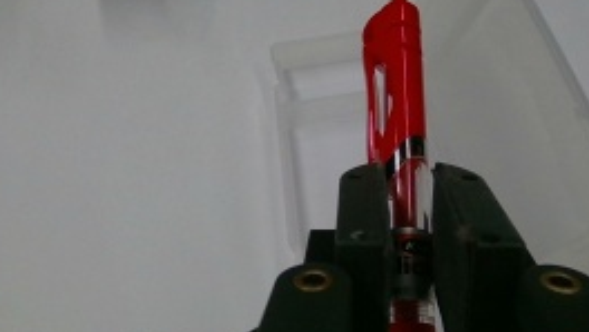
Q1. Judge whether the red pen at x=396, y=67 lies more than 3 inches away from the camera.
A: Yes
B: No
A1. A

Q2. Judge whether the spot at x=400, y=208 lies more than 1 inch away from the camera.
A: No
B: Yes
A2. B

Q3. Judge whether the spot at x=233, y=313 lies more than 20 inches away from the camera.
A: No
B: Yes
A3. A

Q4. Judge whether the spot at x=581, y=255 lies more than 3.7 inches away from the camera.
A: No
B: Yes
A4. B

